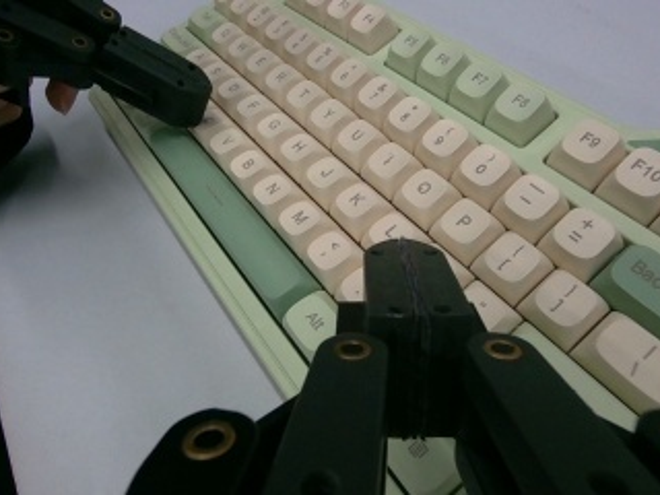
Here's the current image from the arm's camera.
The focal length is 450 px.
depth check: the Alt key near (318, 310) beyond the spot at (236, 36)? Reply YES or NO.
NO.

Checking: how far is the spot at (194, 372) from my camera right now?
17.1 cm.

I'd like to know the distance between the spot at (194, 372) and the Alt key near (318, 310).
6.2 cm.

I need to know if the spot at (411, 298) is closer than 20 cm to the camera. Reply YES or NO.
YES.

